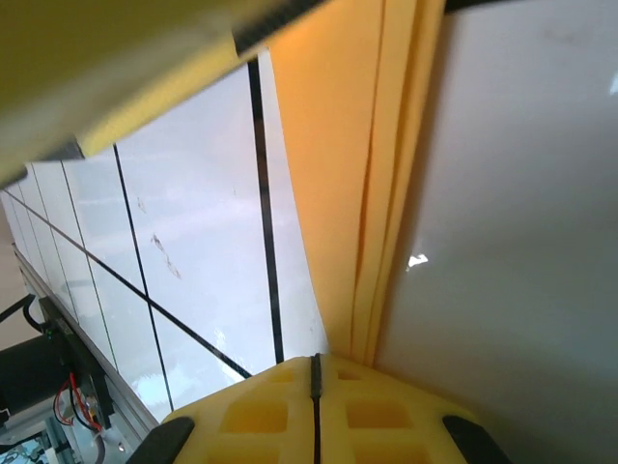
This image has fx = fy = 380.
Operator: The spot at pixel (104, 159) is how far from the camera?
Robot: The spot at pixel (104, 159) sits about 17.4 cm away.
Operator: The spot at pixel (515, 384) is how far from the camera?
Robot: The spot at pixel (515, 384) sits about 6.2 cm away.
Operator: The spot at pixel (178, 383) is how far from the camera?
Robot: The spot at pixel (178, 383) sits about 18.8 cm away.
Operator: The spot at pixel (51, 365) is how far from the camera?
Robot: The spot at pixel (51, 365) sits about 37.1 cm away.
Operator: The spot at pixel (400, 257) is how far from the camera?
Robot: The spot at pixel (400, 257) sits about 7.1 cm away.
